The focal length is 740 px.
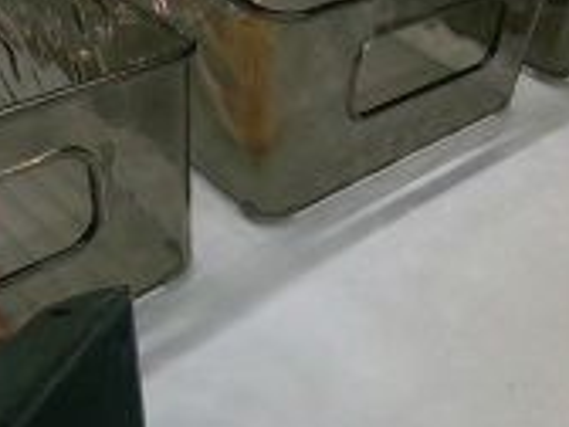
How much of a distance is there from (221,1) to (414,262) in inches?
4.08

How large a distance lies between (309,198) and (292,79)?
53 millimetres

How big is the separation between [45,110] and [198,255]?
0.09 metres

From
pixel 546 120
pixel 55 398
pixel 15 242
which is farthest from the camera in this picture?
pixel 546 120

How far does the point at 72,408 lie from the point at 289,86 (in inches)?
6.34

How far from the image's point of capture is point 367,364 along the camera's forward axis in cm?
21.2

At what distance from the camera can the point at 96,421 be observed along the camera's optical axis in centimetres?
8.1

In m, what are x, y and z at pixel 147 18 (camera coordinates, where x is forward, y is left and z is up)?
(0.203, 0.035, 0.051)

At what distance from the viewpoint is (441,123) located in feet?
0.98

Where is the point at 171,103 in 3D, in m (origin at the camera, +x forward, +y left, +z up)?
(0.193, 0.028, 0.028)

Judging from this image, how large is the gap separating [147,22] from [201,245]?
0.08 meters

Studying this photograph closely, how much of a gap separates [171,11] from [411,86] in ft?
0.44

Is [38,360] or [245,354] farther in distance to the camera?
[245,354]

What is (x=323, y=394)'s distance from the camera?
203 millimetres

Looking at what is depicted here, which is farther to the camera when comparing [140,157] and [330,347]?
[330,347]

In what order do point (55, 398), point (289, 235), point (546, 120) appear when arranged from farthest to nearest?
point (546, 120), point (289, 235), point (55, 398)

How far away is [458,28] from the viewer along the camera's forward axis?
12.01 inches

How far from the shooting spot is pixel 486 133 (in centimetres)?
31.7

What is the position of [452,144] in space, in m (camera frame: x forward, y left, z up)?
(0.308, -0.071, 0.029)

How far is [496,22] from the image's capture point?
29.5 cm

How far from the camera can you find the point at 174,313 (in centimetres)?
22.4

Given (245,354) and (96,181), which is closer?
(96,181)

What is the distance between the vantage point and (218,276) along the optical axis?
23.7 cm
